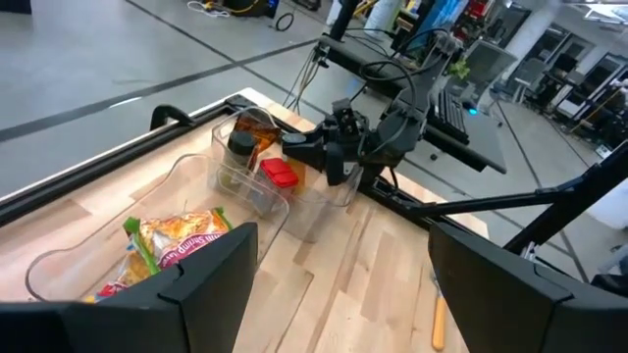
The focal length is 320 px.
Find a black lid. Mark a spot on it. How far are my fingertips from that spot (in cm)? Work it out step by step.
Where the fingertips would meet: pixel (346, 234), depth ~ 11.0 cm
Black lid: pixel (240, 145), depth ~ 50.9 cm
Ahead = object depth - fingertip depth = 50.9 - 11.0 = 39.9 cm
Right of the fingertips ~ -13.2 cm
Down from the fingertips ~ -7.3 cm
Distance = sqrt(ahead**2 + right**2 + down**2) = sqrt(39.9**2 + (-13.2)**2 + (-7.3)**2) = 42.7 cm
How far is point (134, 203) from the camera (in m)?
0.475
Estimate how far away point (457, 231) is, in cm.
9.7
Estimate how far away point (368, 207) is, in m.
0.706
